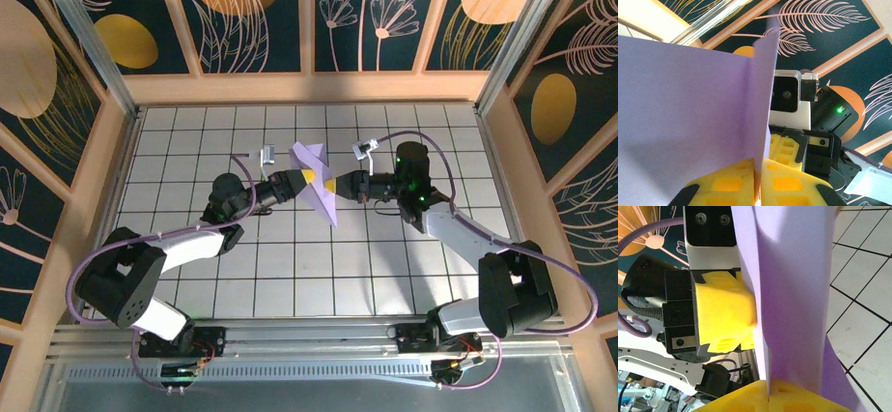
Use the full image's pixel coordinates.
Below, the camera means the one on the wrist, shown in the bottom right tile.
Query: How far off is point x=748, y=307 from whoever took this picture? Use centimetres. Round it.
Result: 11 cm
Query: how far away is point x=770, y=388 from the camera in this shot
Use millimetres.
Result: 78 mm
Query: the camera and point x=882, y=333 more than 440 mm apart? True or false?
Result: false
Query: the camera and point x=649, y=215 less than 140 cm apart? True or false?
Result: true
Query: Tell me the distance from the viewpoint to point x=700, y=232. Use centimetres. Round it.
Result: 16 cm
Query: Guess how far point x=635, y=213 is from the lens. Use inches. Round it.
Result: 25 in
